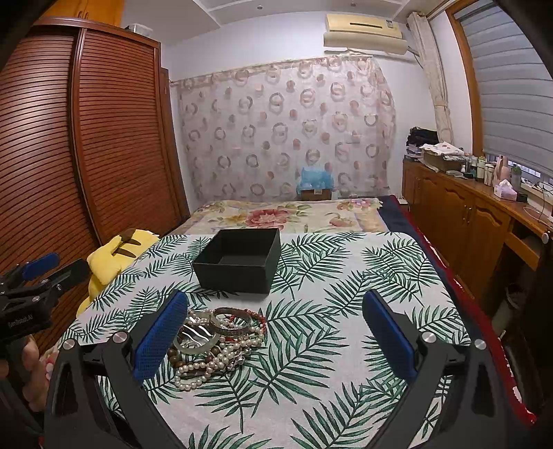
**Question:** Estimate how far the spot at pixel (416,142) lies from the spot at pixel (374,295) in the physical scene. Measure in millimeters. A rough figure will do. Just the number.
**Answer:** 2251

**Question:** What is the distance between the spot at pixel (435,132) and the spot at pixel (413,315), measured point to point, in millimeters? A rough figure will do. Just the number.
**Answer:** 2199

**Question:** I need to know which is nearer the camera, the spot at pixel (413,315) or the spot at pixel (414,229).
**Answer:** spot at pixel (413,315)

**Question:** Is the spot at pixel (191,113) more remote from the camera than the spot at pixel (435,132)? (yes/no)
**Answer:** yes

